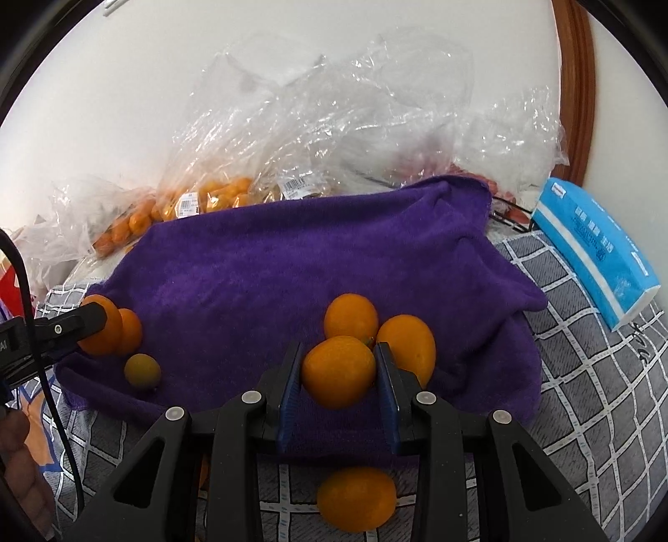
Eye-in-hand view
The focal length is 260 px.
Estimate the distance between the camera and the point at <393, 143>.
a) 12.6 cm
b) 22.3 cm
b)
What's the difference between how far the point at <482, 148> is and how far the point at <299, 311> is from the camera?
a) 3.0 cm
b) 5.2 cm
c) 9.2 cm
c)
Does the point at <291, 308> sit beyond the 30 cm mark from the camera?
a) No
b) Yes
a)
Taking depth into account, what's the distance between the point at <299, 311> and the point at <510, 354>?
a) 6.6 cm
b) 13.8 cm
b)
